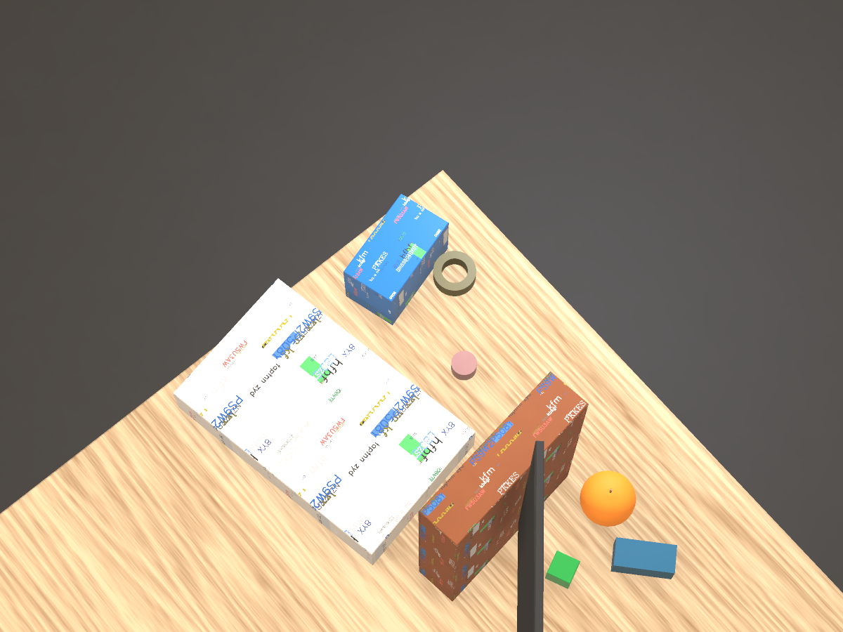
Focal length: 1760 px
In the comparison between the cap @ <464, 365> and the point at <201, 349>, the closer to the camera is the cap @ <464, 365>.
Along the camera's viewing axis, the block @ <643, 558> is 2.01 m out.
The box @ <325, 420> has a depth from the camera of 2.04 m.
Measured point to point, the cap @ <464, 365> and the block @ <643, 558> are 0.31 m apart.
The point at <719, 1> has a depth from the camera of 3.06 m.
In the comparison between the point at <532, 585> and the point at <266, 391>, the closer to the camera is the point at <532, 585>.
